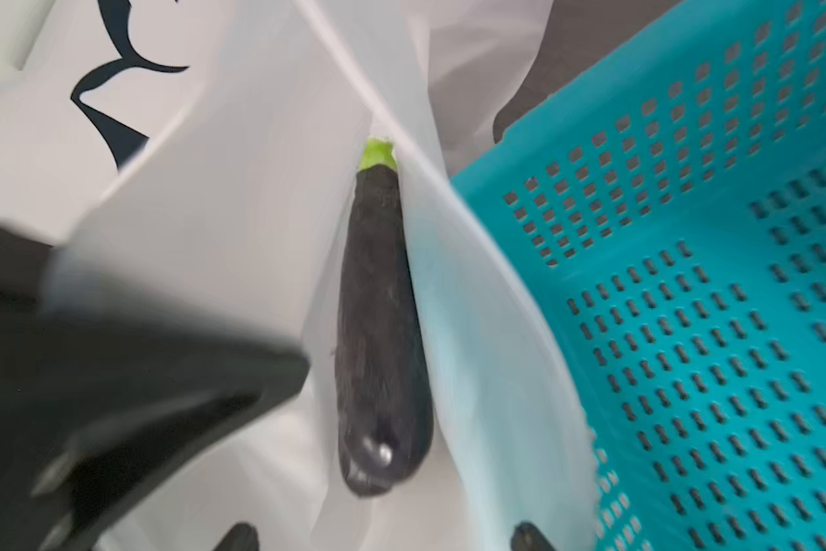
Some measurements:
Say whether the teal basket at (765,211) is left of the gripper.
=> No.
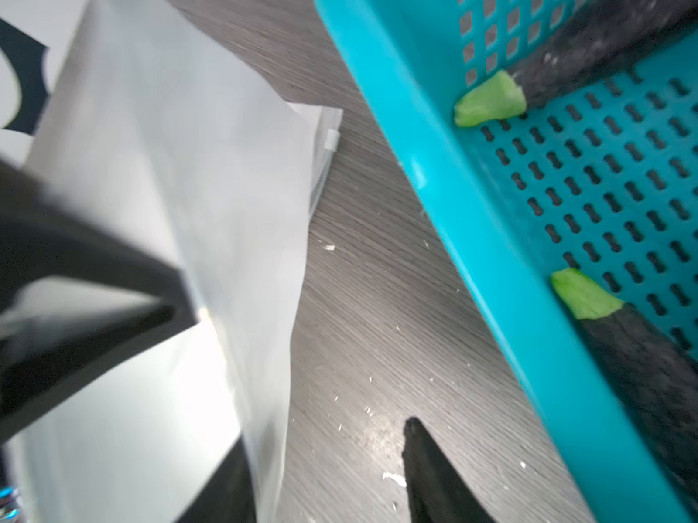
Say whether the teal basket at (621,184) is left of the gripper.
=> No.
